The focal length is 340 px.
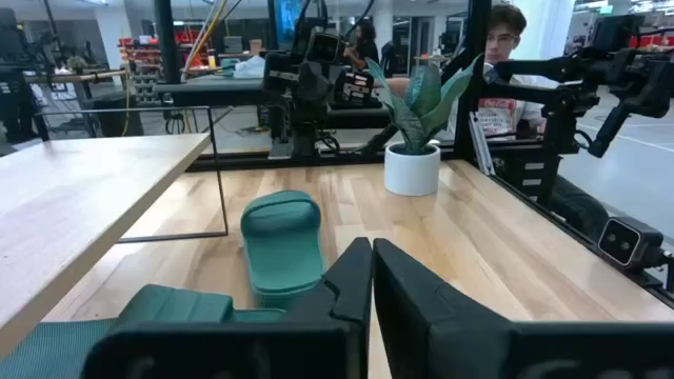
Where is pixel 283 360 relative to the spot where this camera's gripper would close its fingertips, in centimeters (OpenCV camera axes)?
(-1.6, -0.1, -7.3)

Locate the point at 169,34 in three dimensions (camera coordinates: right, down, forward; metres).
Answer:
(-0.490, -0.454, 0.968)

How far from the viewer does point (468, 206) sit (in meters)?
0.530

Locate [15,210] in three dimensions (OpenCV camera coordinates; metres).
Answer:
(-0.222, 0.012, 0.230)

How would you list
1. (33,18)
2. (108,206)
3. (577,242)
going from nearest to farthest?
(108,206) < (577,242) < (33,18)

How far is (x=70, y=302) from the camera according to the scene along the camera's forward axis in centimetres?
37.1

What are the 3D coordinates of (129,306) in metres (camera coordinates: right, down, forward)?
(-0.189, 0.102, 0.302)

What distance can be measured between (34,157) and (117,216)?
0.731 feet

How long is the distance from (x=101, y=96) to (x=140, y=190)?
405.9 cm

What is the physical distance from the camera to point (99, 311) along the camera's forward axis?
1.172 feet

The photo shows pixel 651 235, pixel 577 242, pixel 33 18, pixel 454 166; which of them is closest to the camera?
pixel 651 235

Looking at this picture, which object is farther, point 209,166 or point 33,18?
point 33,18

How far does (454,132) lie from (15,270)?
0.708m

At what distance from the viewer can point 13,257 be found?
6.93 inches

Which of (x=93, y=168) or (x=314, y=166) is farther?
(x=314, y=166)

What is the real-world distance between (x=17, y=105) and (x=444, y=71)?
13.621 feet

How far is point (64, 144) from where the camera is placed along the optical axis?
0.388 metres

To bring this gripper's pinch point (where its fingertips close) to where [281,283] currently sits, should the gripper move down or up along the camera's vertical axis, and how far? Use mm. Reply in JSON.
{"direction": "down", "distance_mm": 68}

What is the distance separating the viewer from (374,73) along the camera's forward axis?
1.812 ft

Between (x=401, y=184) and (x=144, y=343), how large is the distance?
21.80 inches

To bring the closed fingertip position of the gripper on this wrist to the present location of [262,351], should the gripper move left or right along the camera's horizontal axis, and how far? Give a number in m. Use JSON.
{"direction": "left", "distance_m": 0.018}

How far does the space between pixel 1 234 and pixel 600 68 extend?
0.832 meters

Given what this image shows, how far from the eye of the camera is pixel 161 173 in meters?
0.289

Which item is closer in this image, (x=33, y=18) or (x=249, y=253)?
(x=249, y=253)

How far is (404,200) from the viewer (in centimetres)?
55.6

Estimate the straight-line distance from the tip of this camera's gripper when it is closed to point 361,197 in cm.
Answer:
46.6

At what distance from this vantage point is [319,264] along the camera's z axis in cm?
35.3
